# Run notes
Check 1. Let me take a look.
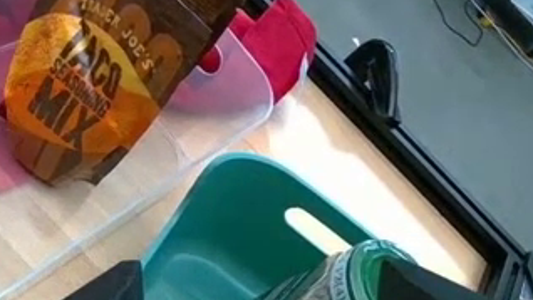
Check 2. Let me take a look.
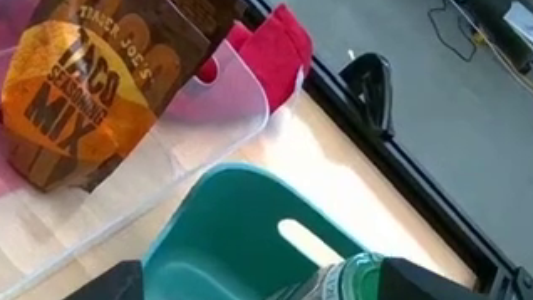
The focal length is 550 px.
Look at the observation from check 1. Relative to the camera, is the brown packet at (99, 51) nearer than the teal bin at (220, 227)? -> yep
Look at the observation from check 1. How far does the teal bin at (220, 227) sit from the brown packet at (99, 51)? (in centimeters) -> around 11.3 cm
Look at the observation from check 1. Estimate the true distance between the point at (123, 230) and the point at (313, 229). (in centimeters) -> around 10.3 cm
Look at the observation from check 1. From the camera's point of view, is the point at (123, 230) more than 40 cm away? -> nope
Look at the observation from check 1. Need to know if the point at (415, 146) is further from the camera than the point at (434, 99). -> nope
